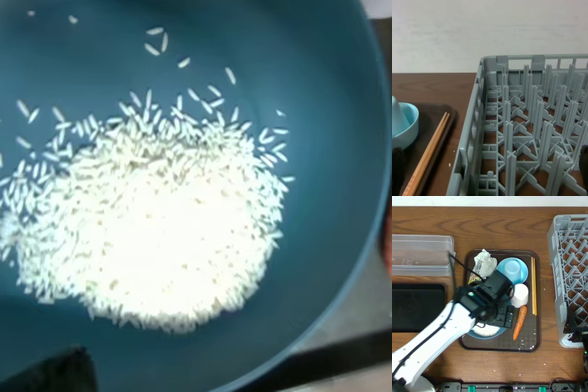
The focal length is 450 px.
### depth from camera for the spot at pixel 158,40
The spot at pixel 158,40 sits about 18.8 centimetres away.

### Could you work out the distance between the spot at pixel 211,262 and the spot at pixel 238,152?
Somewhere around 5.2 centimetres.

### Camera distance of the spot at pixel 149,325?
Its depth is about 21.2 centimetres.

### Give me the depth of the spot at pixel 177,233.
Roughly 20.3 centimetres.

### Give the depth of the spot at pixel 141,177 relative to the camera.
19.7 centimetres, roughly.

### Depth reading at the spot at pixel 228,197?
Roughly 19.9 centimetres from the viewpoint.

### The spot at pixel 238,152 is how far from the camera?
19.6 centimetres or so.

